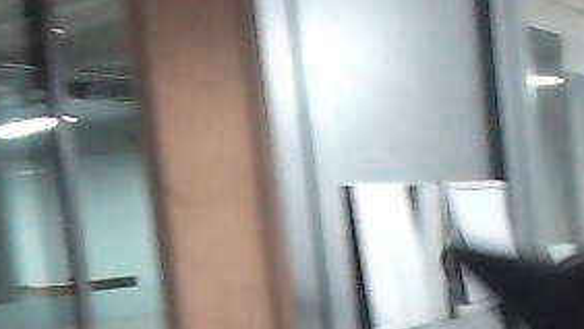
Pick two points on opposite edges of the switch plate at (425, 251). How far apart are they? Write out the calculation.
Actual size ~ 9.5 cm
Edges: (390, 184), (412, 327)
Size in pixels = sqrt((412 - 390)**2 + (327 - 184)**2) = 145 px
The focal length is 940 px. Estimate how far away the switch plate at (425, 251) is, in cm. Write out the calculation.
Distance from the camera = focal length * actual size / size in pixels = 940 * 9.5 / 145 = 61.6 cm
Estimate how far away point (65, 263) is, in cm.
338.9
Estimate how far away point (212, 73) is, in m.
0.527
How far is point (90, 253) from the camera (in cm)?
344.2
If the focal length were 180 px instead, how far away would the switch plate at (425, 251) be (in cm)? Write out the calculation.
Distance from the camera = focal length * actual size / size in pixels = 180 * 9.5 / 145 = 11.8 cm
